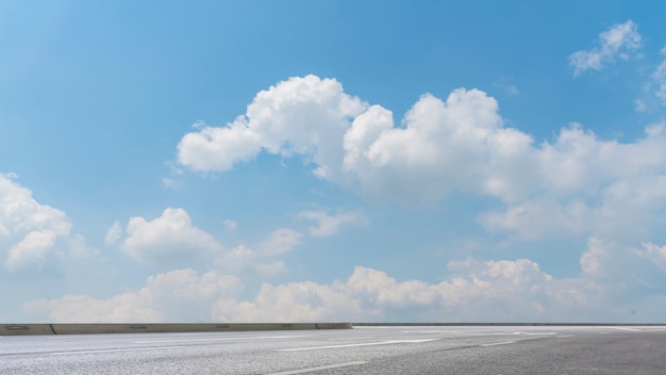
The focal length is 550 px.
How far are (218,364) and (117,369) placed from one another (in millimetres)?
1333

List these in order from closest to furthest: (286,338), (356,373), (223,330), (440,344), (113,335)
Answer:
(356,373), (440,344), (286,338), (113,335), (223,330)

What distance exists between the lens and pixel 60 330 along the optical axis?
81.3 ft

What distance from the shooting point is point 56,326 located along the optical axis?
2481 centimetres

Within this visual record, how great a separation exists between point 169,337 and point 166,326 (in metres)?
10.1

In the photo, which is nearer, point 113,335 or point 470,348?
point 470,348

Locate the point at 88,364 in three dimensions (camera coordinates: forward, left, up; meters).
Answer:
(7.64, 3.41, -2.47)

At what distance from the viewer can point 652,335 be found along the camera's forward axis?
23078mm

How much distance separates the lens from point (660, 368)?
27.4 ft

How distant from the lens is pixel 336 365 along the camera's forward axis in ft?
24.9

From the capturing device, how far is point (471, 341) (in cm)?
1462

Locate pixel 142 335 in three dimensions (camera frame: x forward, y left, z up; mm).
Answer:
(22578, 7876, -6077)

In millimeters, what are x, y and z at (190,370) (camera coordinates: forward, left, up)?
(7098, 1841, -2365)

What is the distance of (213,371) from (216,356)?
2268 mm

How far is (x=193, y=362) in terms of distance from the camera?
26.4ft

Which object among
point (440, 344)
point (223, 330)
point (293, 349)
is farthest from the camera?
point (223, 330)

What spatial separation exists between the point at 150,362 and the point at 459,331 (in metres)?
19.2

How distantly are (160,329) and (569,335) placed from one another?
758 inches

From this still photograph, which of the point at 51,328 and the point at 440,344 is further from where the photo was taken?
the point at 51,328

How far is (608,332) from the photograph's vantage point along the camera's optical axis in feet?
86.2

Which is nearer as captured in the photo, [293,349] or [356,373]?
[356,373]

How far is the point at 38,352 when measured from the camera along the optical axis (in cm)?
1027

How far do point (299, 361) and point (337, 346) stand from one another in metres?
3.52
